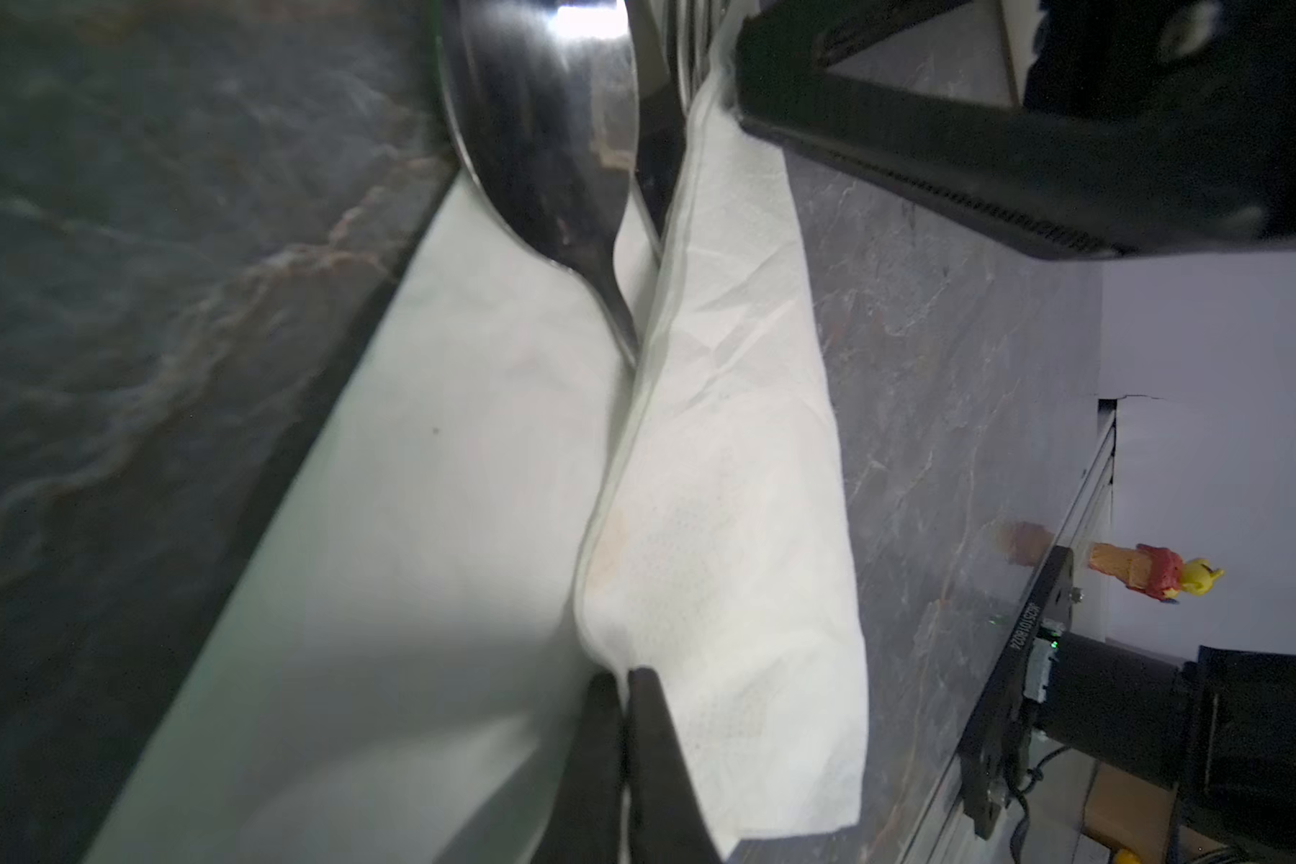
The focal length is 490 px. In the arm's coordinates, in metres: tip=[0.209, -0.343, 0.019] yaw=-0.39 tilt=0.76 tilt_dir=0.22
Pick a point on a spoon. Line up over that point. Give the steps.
Spoon: at (540, 85)
Going straight down, the gripper lands at: (593, 694)
Gap right in the image ~ -0.016 m
Gap up in the image ~ 0.102 m
Image right, in the arm's axes = (cos(yaw), sin(yaw)) = (cos(-0.39), sin(-0.39)) = (0.925, -0.380)
Image up, in the arm's axes = (-sin(yaw), cos(yaw)) = (0.380, 0.925)
Move = gap right * image right + gap up * image up = -0.016 * (0.925, -0.380) + 0.102 * (0.380, 0.925) = (0.024, 0.100) m
New position = tip + move = (0.209, -0.343) + (0.024, 0.100) = (0.233, -0.243) m
Length of the move = sqrt(0.024**2 + 0.100**2) = 0.103 m
Already lined up (within 0.02 m)? 0.103 >= 0.02, so no
